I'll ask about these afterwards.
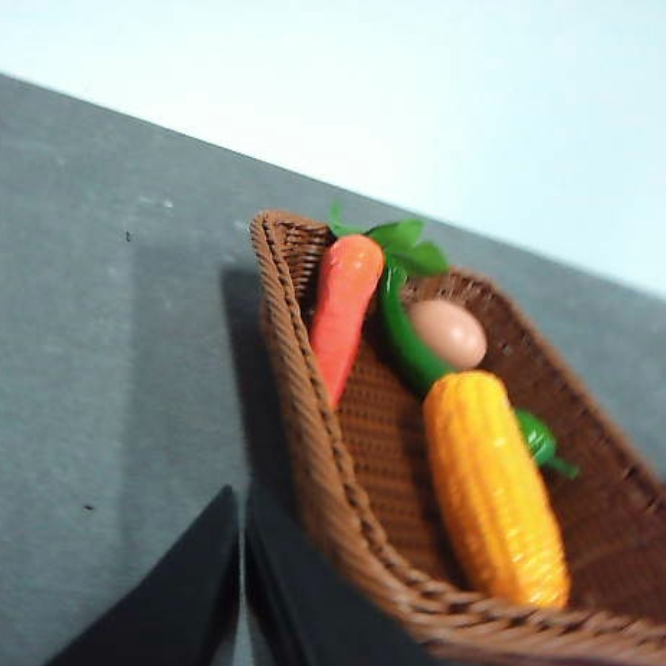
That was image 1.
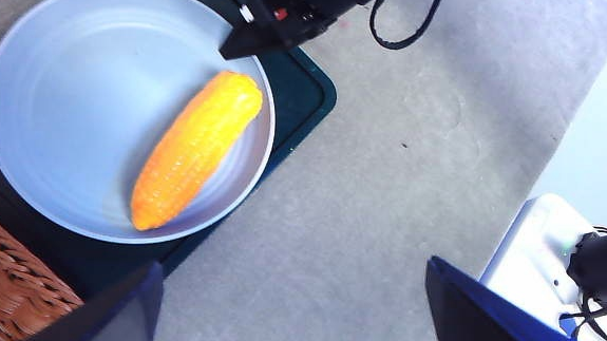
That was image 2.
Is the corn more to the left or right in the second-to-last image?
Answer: right
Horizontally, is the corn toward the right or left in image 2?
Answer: left
